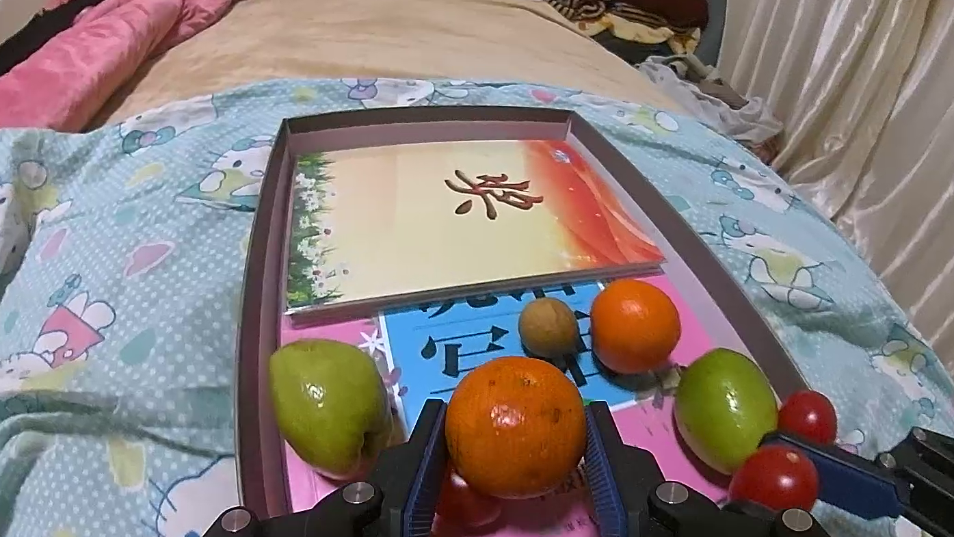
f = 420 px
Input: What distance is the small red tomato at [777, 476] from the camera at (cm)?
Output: 9.5
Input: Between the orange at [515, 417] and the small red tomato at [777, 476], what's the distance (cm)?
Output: 7.6
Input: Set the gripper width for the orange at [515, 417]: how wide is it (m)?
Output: 0.036
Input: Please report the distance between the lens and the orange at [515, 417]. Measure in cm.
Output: 9.9
